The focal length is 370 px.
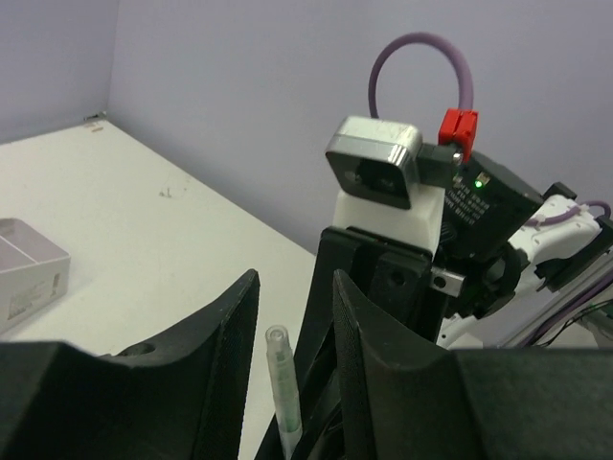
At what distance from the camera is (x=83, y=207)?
0.63 meters

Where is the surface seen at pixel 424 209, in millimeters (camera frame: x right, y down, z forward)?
(56, -12, 185)

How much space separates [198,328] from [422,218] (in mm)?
130

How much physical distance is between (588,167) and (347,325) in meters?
0.65

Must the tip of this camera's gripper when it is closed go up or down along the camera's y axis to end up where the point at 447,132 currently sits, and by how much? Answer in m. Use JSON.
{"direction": "up", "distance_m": 0.071}

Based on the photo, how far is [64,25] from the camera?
67.3cm

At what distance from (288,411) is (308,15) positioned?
2.138 ft

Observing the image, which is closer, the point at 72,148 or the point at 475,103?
the point at 475,103

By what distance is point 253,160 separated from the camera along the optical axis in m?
0.80

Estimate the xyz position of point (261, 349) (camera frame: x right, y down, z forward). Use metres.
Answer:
(-0.079, 0.178, 0.570)

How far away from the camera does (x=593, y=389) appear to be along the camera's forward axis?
0.03m

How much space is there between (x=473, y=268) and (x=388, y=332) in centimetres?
21.4

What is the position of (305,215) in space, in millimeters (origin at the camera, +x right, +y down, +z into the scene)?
(-16, -38, 807)

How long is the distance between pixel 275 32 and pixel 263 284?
451 mm

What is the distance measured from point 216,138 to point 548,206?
63.4 centimetres

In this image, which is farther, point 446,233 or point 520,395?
point 446,233

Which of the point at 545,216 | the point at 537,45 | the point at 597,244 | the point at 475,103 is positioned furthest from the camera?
the point at 475,103

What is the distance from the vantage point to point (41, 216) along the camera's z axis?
0.58 meters

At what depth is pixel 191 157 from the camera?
33.51 inches

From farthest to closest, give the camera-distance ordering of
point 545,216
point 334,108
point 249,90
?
point 249,90
point 334,108
point 545,216

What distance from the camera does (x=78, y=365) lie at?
0.115 feet

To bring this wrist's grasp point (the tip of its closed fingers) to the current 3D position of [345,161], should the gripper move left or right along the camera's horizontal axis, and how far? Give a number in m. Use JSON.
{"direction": "right", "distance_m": 0.024}

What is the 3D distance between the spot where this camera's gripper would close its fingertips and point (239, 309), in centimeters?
4.8

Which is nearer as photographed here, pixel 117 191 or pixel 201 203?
pixel 117 191

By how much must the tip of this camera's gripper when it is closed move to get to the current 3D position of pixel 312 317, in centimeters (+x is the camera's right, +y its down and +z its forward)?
(0.8, 1.9, 4.1)

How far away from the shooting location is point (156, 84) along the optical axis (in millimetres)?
801

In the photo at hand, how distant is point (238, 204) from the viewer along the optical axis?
2.819 feet
